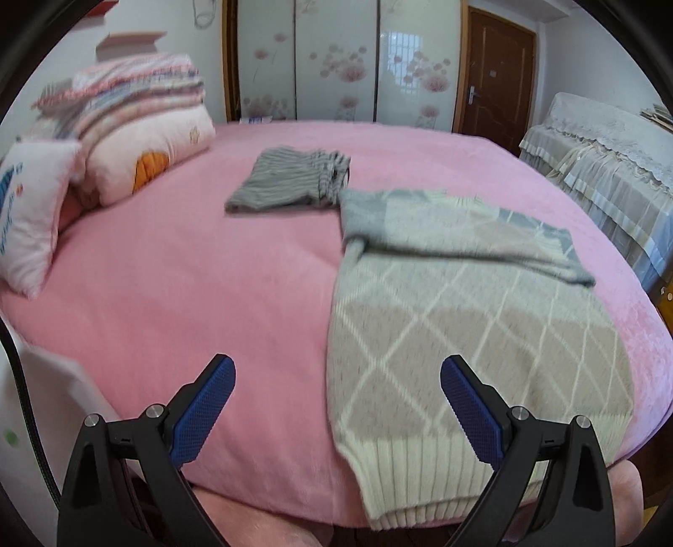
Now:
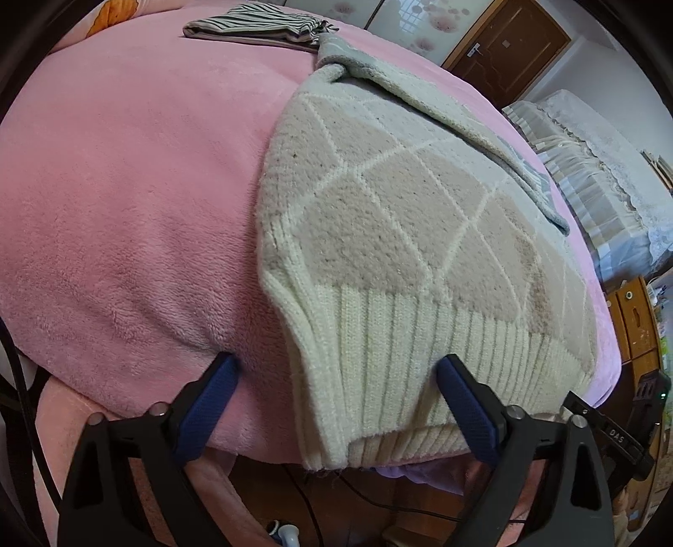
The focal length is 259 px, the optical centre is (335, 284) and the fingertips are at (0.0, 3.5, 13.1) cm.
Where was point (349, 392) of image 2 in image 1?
[385, 490]
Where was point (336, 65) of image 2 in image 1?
[357, 239]
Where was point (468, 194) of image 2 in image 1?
[470, 335]
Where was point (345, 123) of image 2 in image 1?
[371, 318]
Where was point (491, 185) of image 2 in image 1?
[497, 306]
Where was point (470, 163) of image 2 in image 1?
[477, 293]
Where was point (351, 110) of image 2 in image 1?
[374, 298]
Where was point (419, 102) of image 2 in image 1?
[428, 248]
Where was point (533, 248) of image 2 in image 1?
[532, 354]
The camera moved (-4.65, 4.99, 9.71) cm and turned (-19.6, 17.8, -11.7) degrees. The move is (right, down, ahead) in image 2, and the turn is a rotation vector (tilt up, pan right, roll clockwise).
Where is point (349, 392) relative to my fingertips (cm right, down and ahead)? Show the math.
In image 1: (385, 490)
Lens distortion: too large to triangulate
Estimated depth: about 8.5 cm
Right of the camera: about 0.5 cm
Down from the camera: about 3.8 cm
Offset = (right, down, depth) - fingertips = (0.5, 3.8, 8.5) - (0.0, 3.5, 13.1) = (0.5, 0.3, -4.6) cm
Between the fingers? maybe
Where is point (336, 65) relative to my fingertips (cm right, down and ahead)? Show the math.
In image 1: (357, 239)
Lens distortion: too large to triangulate
Estimated depth: about 18.0 cm
Right of the camera: about 0.2 cm
Down from the camera: about -21.0 cm
Offset = (right, down, depth) - fingertips = (0.2, -21.0, 18.0) - (0.0, 3.5, 13.1) = (0.2, -24.5, 4.9) cm
Between the fingers? no
